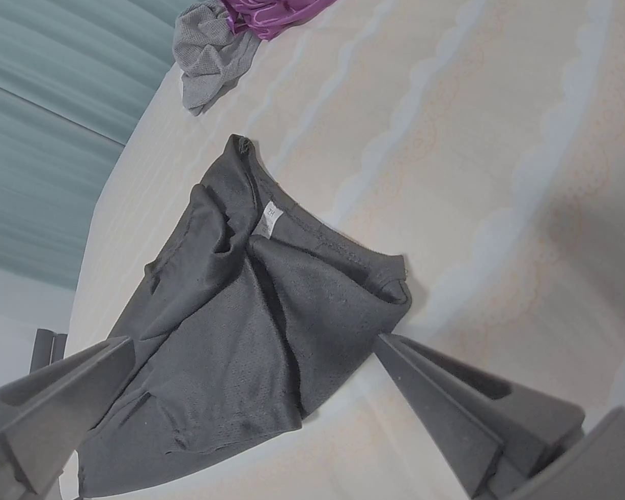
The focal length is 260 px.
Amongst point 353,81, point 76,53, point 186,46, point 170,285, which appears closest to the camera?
point 353,81

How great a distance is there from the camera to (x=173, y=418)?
16.3 centimetres

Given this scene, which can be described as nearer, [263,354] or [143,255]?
[263,354]

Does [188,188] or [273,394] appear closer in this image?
[273,394]

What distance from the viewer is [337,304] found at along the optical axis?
125 mm

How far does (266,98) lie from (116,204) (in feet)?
2.245

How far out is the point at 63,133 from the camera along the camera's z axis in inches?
39.77

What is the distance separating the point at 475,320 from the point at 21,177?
2.172 meters

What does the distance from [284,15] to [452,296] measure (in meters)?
0.314

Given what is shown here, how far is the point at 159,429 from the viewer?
175 mm

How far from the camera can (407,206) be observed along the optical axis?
127mm

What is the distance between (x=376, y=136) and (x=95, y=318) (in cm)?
62.3

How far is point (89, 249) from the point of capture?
2.711ft

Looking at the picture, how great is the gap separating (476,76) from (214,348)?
0.218 m

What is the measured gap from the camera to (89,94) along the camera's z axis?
96.3 centimetres

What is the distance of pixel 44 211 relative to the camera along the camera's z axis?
4.051 ft

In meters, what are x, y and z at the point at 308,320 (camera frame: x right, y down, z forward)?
(-0.001, 0.035, 0.135)

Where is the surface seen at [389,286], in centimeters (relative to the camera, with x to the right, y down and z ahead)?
(3.3, 1.6, 11.6)

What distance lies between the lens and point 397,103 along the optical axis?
141mm

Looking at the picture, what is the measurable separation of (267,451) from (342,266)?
4.38 inches

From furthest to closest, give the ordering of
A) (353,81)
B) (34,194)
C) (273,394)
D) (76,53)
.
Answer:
(34,194)
(76,53)
(353,81)
(273,394)

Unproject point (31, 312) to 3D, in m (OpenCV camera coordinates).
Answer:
(-2.281, 0.645, 1.409)

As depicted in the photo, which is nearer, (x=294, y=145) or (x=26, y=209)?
(x=294, y=145)
